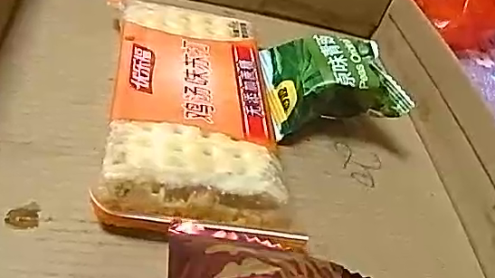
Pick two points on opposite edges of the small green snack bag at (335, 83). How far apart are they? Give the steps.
Actual size: about 3.5 cm
Endpoints: (326, 34), (343, 119)
Size in pixels = sqrt((343 - 326)^2 + (119 - 34)^2) = 87 px
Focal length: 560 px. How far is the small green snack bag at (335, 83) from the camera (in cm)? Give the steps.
Distance from the camera = focal length * actual size / size in pixels = 560 * 3.5 / 87 = 22.5 cm
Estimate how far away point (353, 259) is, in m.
0.184
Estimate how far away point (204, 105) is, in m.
0.182
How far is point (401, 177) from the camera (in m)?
0.225
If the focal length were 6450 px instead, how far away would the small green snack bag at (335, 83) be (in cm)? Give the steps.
Distance from the camera = focal length * actual size / size in pixels = 6450 * 3.5 / 87 = 259.5 cm
